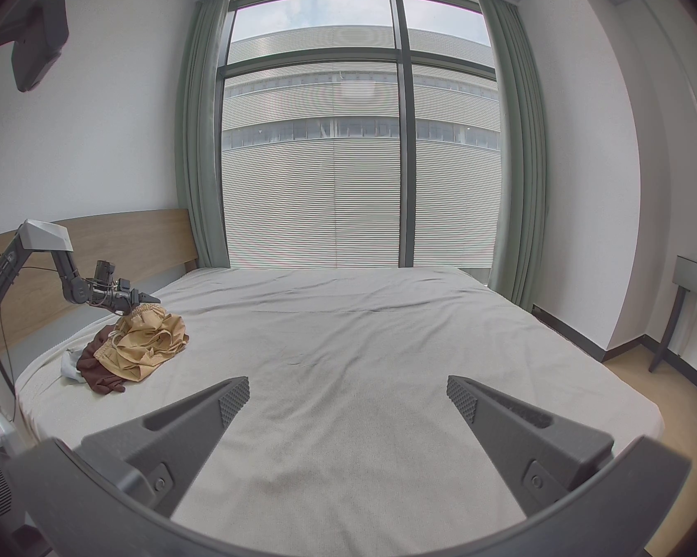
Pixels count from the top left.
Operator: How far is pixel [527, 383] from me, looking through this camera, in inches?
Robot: 15.3 in, roughly.
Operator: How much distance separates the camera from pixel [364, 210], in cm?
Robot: The depth is 152.6 cm.
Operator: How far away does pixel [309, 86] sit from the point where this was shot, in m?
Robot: 1.245 m, roughly.
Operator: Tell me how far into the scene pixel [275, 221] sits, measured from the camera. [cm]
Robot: 152.8 cm.
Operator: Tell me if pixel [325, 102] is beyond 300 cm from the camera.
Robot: nope
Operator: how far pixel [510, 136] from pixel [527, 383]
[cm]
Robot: Roughly 162.0 cm in a straight line.
